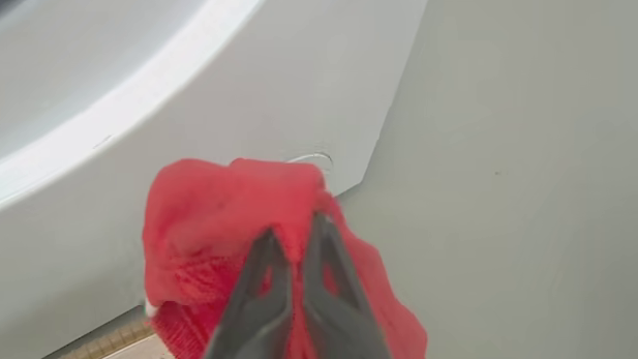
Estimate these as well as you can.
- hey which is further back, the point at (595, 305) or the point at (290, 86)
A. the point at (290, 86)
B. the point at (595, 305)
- B
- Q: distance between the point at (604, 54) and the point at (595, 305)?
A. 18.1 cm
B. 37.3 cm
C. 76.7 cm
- B
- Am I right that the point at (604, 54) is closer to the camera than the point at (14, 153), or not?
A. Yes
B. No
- B
